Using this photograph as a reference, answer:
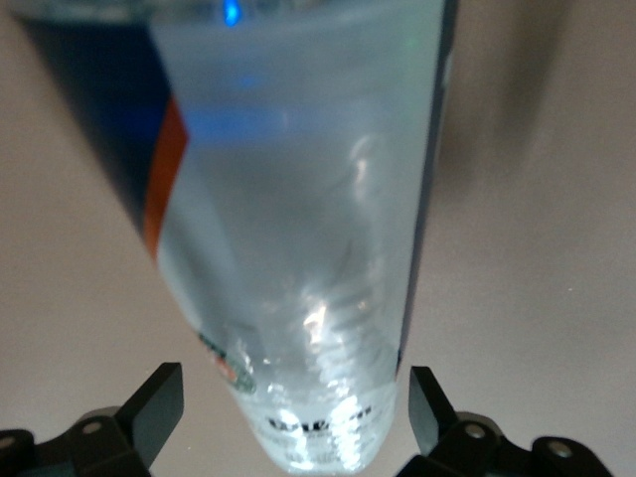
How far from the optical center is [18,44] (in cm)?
11.0

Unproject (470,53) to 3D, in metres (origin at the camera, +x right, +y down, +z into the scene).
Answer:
(0.045, -0.057, 0.115)

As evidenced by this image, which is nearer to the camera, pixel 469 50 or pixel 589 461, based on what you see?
pixel 589 461

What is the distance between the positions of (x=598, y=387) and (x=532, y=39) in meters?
0.282

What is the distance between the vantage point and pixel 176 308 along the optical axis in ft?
0.668

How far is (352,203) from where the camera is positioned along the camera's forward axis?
0.079 m

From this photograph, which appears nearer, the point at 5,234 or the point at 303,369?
the point at 303,369

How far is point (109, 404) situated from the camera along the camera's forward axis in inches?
11.37

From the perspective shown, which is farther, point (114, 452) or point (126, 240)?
point (126, 240)

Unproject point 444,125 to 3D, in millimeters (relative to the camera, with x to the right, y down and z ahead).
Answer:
(42, -40, 132)

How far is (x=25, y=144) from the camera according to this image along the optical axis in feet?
0.438

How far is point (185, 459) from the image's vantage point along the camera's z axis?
0.388 meters

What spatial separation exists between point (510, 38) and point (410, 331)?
158mm

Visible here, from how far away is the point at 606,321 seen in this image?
0.221 m

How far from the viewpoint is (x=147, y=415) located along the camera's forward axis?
0.394ft

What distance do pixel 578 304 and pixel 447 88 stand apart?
0.514 feet

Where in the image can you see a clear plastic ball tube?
(297, 248)
